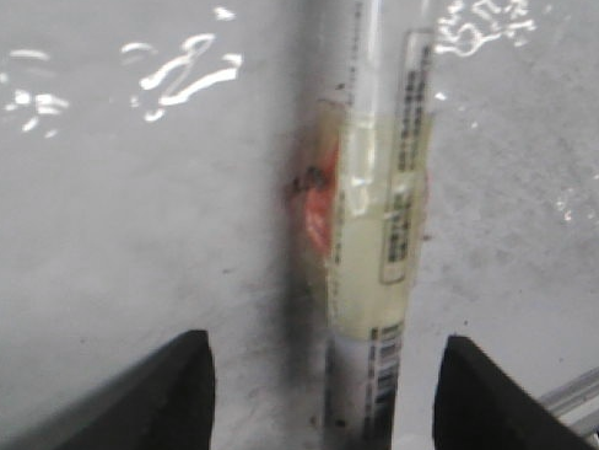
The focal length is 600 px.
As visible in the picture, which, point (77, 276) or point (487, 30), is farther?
point (487, 30)

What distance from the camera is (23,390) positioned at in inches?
4.30

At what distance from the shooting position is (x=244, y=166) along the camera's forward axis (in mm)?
116

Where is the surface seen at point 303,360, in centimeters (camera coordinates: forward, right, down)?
(13.5, 0.1, 3.0)

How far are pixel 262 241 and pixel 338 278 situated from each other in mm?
21

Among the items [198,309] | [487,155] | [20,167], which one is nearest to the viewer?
[20,167]

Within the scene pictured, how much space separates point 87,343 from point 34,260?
0.018 meters

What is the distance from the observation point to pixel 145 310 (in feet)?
0.378

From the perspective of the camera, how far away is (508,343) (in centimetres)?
16.7

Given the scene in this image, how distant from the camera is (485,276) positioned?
15.5 centimetres

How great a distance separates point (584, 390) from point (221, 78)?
151 mm

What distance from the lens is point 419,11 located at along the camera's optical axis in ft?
0.343

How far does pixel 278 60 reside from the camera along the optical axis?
114 mm

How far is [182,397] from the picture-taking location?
0.300 feet

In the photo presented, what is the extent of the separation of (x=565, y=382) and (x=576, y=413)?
0.42 inches

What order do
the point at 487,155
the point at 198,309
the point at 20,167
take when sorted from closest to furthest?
1. the point at 20,167
2. the point at 198,309
3. the point at 487,155

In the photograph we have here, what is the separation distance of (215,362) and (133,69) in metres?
0.059

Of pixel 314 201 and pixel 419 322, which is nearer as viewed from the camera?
pixel 314 201

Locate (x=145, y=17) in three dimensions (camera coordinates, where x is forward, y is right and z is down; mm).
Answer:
(101, -25, -34)

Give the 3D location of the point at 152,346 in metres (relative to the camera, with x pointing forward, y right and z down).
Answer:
(0.118, -0.028, 0.023)

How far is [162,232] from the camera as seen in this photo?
0.369ft

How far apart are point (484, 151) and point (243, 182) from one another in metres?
0.062

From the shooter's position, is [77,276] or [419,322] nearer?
[77,276]
